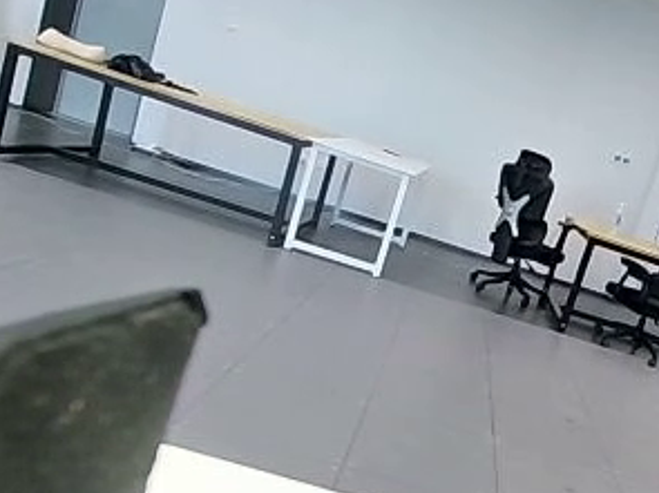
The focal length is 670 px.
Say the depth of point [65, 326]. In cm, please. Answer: 7.3 cm
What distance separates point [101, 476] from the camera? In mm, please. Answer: 77 mm
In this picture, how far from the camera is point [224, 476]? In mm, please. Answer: 570 mm
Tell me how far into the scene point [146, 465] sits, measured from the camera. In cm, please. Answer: 8.7 cm
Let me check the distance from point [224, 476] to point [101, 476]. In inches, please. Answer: 20.5 in
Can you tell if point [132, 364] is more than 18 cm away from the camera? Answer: nope
